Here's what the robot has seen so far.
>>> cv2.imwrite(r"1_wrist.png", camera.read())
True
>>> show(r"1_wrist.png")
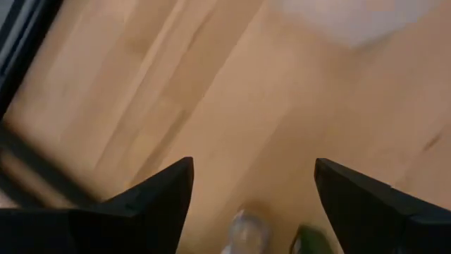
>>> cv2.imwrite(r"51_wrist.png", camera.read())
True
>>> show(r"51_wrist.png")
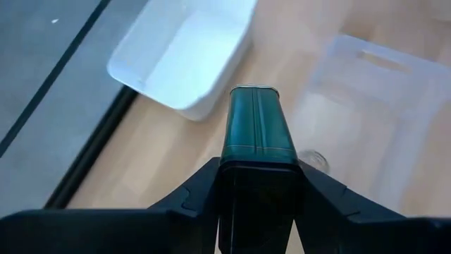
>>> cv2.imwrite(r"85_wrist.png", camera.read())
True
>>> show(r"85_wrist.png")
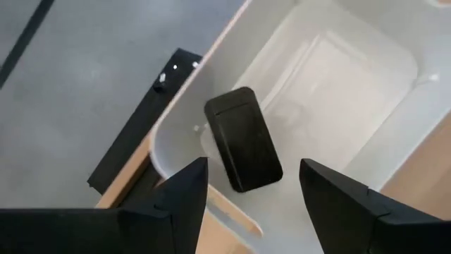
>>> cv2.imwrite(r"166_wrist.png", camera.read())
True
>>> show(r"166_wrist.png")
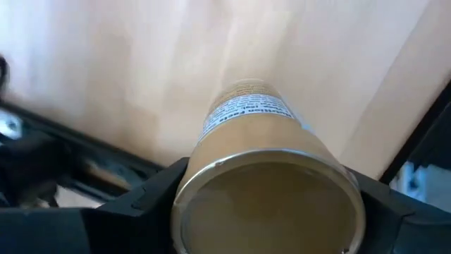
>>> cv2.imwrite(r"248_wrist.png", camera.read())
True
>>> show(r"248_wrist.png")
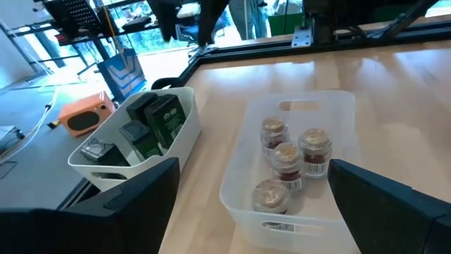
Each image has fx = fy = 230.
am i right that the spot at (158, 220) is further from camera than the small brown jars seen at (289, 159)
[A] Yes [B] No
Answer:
[B]
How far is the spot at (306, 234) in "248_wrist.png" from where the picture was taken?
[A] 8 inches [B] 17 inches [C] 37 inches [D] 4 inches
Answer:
[A]
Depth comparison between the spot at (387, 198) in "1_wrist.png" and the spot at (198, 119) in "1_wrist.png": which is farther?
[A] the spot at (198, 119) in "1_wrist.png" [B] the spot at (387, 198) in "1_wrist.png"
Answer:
[A]
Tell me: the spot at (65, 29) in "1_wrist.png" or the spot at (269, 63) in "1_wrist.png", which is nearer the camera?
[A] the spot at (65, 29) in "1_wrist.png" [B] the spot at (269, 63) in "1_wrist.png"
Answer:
[B]
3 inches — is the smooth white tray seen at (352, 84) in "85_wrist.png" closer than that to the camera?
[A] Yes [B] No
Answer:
[B]
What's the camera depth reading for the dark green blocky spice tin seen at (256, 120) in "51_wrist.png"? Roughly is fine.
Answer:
4 inches.
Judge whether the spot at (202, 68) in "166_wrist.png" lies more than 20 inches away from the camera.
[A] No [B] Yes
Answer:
[A]
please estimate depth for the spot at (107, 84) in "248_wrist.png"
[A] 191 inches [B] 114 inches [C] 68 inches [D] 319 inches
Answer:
[B]
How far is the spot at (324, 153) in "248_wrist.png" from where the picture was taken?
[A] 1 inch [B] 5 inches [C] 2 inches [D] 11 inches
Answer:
[D]
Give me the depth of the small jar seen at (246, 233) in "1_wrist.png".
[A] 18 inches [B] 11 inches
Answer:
[B]
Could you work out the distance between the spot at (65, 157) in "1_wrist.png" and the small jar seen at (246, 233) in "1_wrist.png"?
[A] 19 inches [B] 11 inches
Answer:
[B]
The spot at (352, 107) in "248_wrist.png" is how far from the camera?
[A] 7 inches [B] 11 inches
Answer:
[B]
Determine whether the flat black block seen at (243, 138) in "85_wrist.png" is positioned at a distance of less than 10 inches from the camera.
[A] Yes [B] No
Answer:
[A]
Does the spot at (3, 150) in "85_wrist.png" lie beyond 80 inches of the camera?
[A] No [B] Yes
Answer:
[A]
